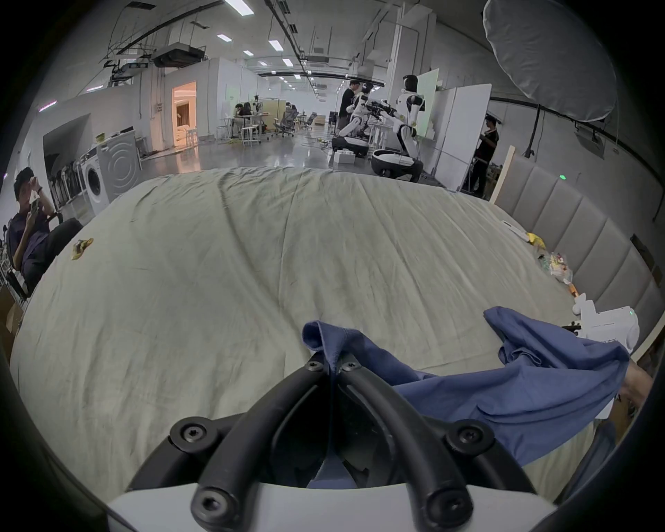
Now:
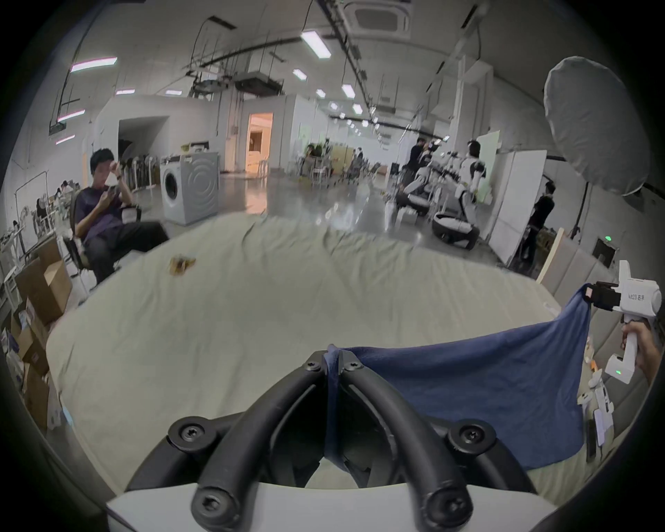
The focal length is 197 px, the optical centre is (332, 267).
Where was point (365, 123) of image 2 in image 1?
[297, 75]
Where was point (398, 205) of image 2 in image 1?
[334, 149]
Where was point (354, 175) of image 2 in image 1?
[288, 127]
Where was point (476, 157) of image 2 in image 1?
[413, 91]
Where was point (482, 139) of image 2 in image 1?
[420, 76]
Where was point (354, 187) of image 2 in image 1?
[290, 140]
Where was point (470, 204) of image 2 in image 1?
[410, 138]
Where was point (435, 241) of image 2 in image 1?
[376, 178]
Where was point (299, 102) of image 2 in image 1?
[224, 64]
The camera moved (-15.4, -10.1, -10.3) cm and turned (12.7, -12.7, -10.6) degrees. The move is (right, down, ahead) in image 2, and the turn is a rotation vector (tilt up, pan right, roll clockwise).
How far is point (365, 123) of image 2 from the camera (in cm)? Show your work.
Match in image 1: (297, 75)
Lens distortion: too large to triangulate
Estimated depth: about 564.3 cm
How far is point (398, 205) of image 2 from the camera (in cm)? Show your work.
Match in image 1: (334, 149)
Lens distortion: too large to triangulate
Estimated depth: about 360.2 cm
